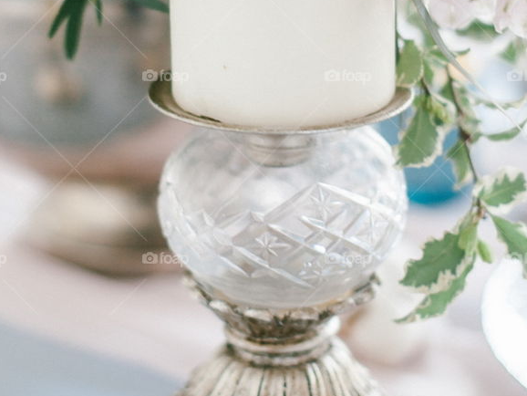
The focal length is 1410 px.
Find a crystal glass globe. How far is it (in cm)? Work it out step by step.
Position in the image: (282, 214)
Endpoints: (160, 217), (405, 210)
Apparent size = √((405 - 160)² + (217 - 210)²) = 245 px
Real size ≈ 8.1 cm
Depth = focal length × real size / apparent size = 1410 × 8.1 / 245 = 46.6 cm
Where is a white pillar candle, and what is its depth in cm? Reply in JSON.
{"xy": [280, 6], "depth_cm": 42.7}
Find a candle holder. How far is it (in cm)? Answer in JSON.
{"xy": [280, 369], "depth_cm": 48.1}
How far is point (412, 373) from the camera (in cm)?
56.6
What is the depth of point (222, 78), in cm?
43.8
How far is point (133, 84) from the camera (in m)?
0.576
